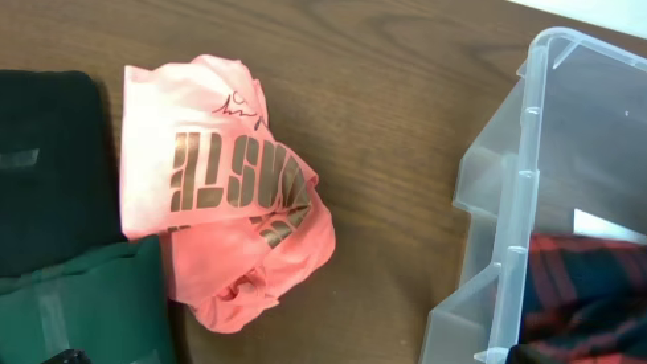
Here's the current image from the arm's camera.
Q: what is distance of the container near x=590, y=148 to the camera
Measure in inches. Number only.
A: 13.7
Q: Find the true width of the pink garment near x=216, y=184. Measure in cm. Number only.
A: 13.0
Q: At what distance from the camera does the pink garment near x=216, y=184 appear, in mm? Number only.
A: 310
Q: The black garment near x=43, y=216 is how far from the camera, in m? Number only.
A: 0.287
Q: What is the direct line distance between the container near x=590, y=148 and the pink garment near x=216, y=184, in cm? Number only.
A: 30.3
